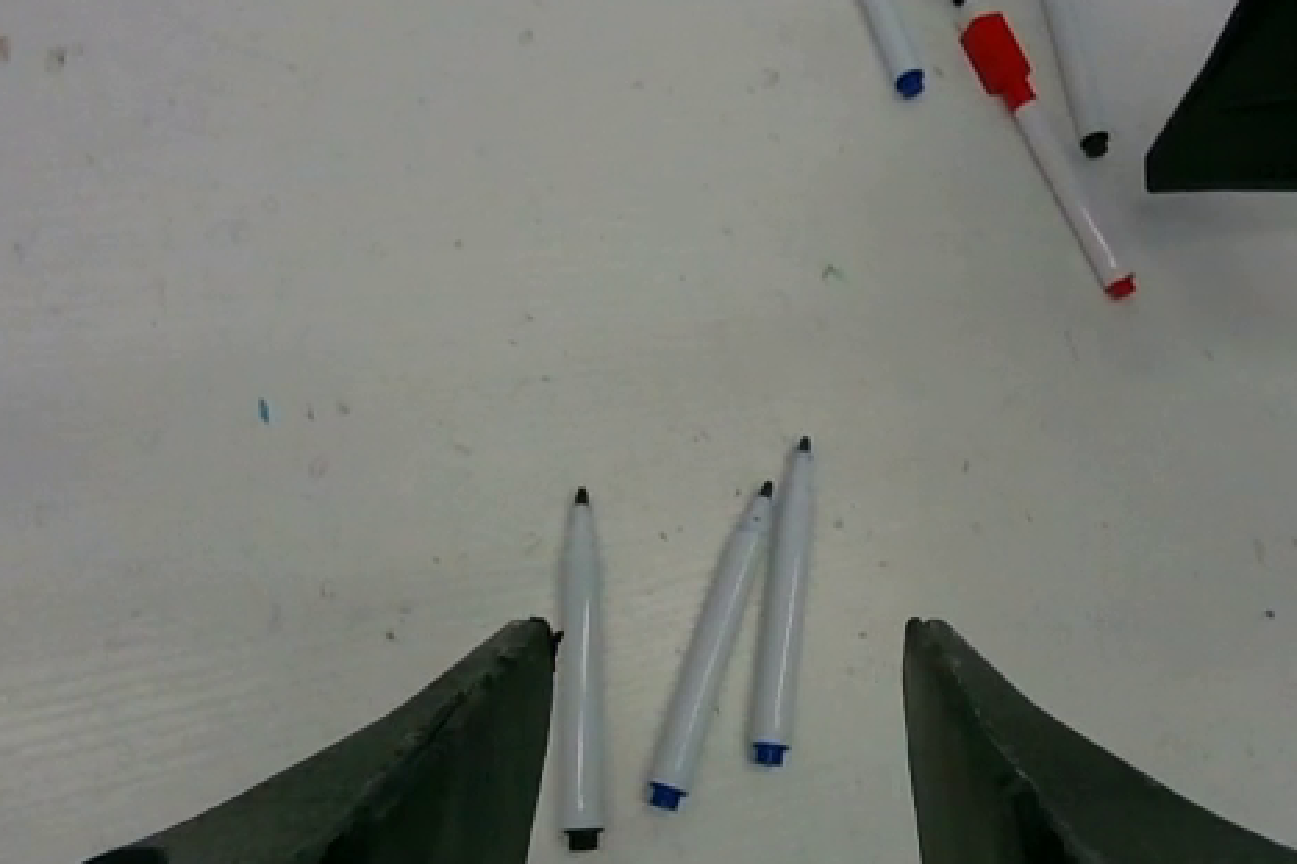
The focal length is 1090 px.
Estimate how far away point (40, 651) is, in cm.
23.5
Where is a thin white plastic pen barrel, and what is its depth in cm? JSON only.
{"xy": [579, 657], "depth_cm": 26.6}
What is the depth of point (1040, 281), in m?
0.34
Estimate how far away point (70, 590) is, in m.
0.24
